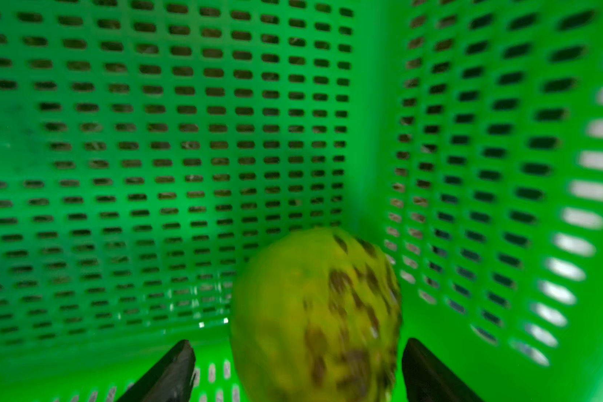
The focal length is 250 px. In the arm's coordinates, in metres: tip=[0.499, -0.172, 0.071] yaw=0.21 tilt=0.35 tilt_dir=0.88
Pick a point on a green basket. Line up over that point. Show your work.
Green basket: at (165, 131)
Spot straight below the gripper: (273, 287)
Offset right in the image ~ -0.046 m
Offset up in the image ~ 0.078 m
Image right, in the arm's axes = (cos(yaw), sin(yaw)) = (cos(0.21), sin(0.21)) = (0.978, 0.208)
Image up, in the arm's axes = (-sin(yaw), cos(yaw)) = (-0.208, 0.978)
Move = offset right * image right + offset up * image up = -0.046 * (0.978, 0.208) + 0.078 * (-0.208, 0.978) = (-0.061, 0.067) m
New position = tip + move = (0.499, -0.172) + (-0.061, 0.067) = (0.438, -0.105) m
Distance to move = sqrt((-0.061)**2 + 0.067**2) = 0.091 m
Lined up before the move (within 0.02 m)? 0.091 >= 0.02, so no
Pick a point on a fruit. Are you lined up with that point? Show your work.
Fruit: at (316, 320)
Spot straight below the gripper: (273, 287)
Offset right in the image ~ 0.003 m
Offset up in the image ~ 0.022 m (measured in the arm's xy plane; from this camera angle, the point appears below the landing spot)
Image right, in the arm's axes = (cos(yaw), sin(yaw)) = (cos(0.21), sin(0.21)) = (0.978, 0.208)
Image up, in the arm's axes = (-sin(yaw), cos(yaw)) = (-0.208, 0.978)
Move = offset right * image right + offset up * image up = 0.003 * (0.978, 0.208) + 0.022 * (-0.208, 0.978) = (-0.002, 0.022) m
New position = tip + move = (0.499, -0.172) + (-0.002, 0.022) = (0.497, -0.150) m
Distance to move = sqrt((-0.002)**2 + 0.022**2) = 0.022 m
Lined up (within 0.02 m)? 0.022 >= 0.02, so no
